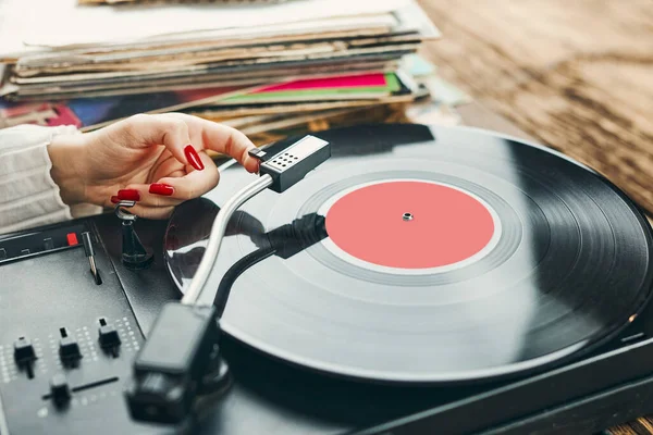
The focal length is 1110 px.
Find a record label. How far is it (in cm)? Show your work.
Location: (410, 224)
Endpoints: (328, 222), (493, 228)
Size in pixels = sqrt((493 - 328)^2 + (228 - 222)^2) = 165 px
Real size: about 10.0 cm
Depth = focal length * real size / size in pixels = 1110 * 10.0 / 165 = 67.3 cm
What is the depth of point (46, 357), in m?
0.574
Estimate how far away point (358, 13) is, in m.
0.827
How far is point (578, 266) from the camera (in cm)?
61.7
